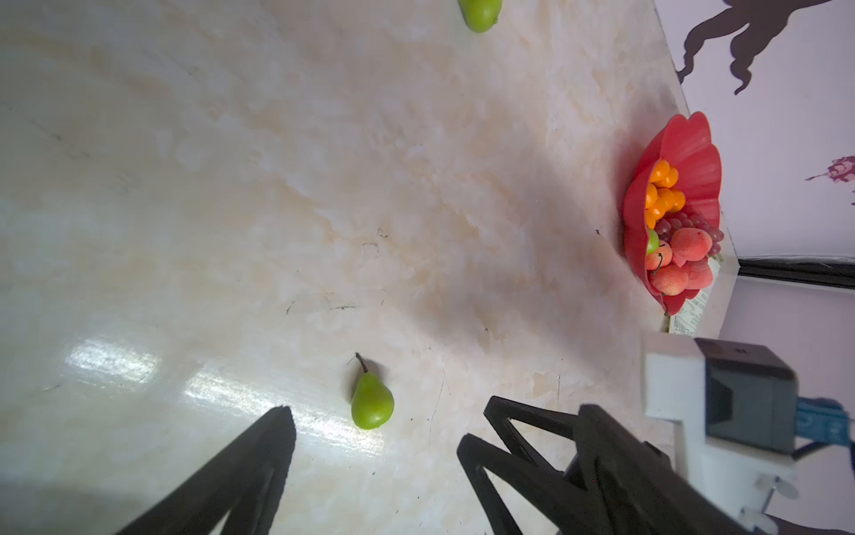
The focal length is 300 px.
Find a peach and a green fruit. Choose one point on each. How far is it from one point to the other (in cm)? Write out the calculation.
Peach: at (690, 240), depth ≈ 39.2 cm
Green fruit: at (372, 404), depth ≈ 21.1 cm
Difference in the image plane ≈ 39.8 cm
Depth difference = 39.2 - 21.1 = 18.1 cm
Straight-line distance = √(difference in the image plane² + depth difference²) = √(39.8² + 18.1²) = 43.7 cm
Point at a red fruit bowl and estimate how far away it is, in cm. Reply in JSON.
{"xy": [684, 146], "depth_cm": 43.1}
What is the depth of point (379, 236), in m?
0.230
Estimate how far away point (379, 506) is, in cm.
25.4
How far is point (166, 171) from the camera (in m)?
0.162
